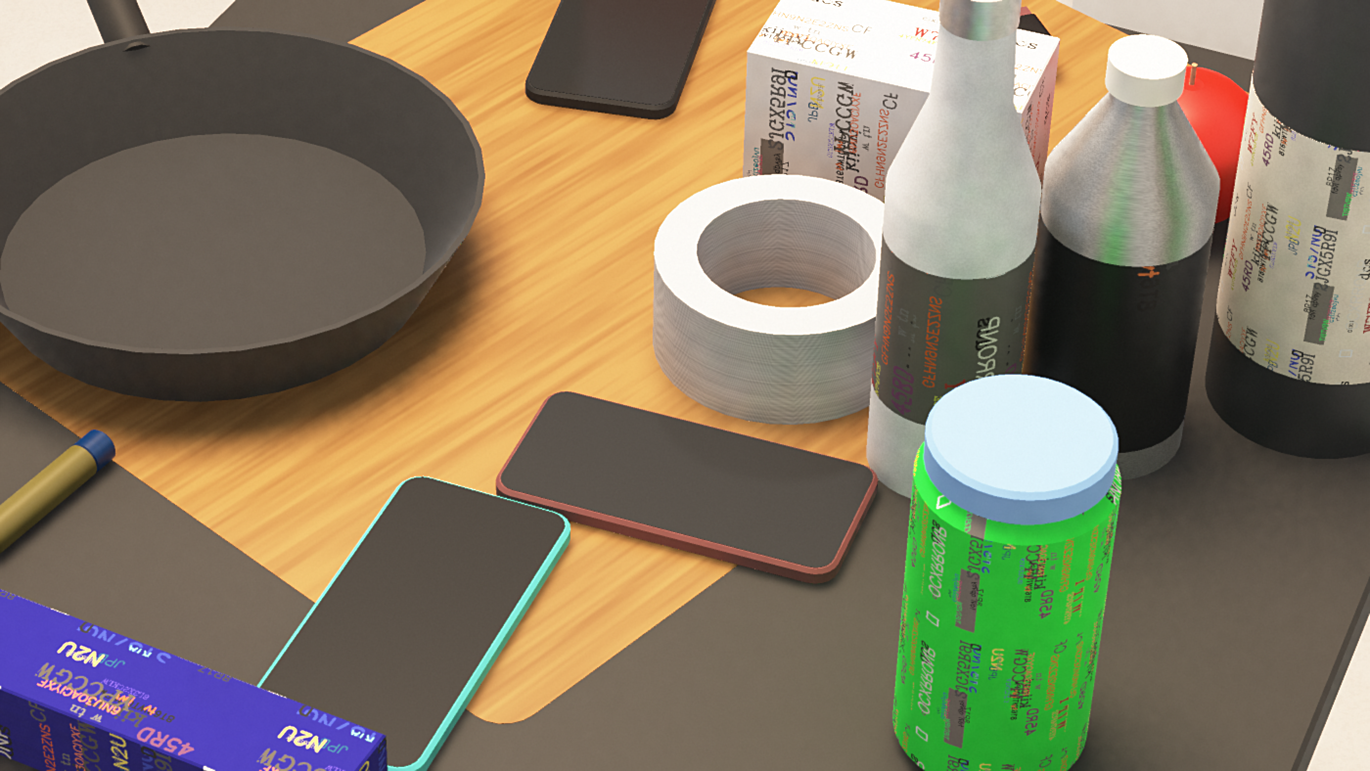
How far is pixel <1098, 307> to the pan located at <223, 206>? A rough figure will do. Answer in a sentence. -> Measured in 3D, the distance from pixel <1098, 307> to the pan located at <223, 206> is 0.4 m.
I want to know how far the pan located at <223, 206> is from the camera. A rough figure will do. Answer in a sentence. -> The pan located at <223, 206> lies at roughly 1.5 m from the camera.
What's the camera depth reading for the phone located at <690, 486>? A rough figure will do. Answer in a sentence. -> The z-distance from the camera to the phone located at <690, 486> is 1.3 m.
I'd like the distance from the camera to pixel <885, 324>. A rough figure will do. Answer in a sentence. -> Pixel <885, 324> sits 1.3 m from the camera.
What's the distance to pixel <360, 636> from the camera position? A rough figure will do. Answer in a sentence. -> Pixel <360, 636> sits 1.2 m from the camera.
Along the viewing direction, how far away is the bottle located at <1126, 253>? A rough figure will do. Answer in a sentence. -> From where the picture was taken, the bottle located at <1126, 253> is about 1.3 m away.
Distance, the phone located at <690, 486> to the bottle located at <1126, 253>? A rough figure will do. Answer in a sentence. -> The phone located at <690, 486> and the bottle located at <1126, 253> are 0.2 m apart.
